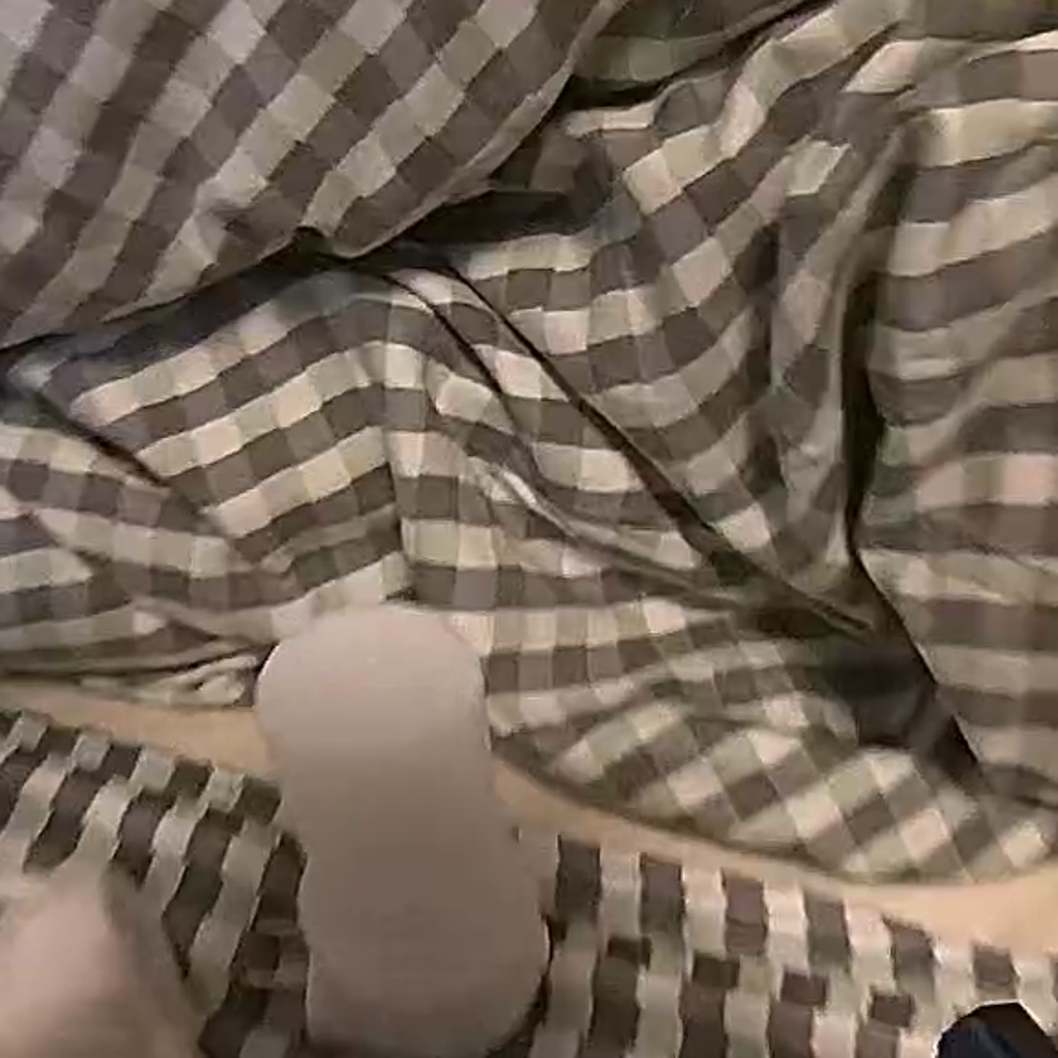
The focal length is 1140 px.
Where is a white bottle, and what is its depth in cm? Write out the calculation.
Pixel: (422, 880)
Endpoints: (302, 853), (511, 820)
Span in the image = sqrt((511 - 302)^2 + (853 - 820)^2) = 212 px
True span: about 3.3 cm
Depth = focal length * true span / span in the image = 1140 * 3.3 / 212 = 17.7 cm
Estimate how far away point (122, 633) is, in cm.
27.4
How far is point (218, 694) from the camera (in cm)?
28.8
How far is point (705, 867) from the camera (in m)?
0.243
